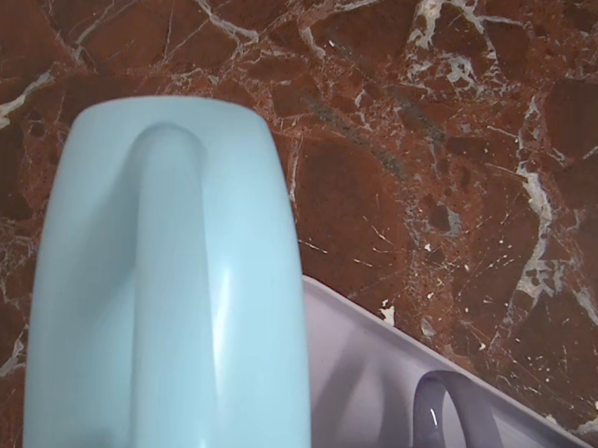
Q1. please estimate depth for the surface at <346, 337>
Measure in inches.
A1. 11.6 inches

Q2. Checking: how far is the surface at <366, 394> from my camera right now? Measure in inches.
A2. 11.2 inches

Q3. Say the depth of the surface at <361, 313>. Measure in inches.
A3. 11.5 inches

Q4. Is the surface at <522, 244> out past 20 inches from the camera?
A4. No

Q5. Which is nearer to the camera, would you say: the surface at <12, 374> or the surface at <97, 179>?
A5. The surface at <97, 179>

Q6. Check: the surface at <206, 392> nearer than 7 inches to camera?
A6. Yes

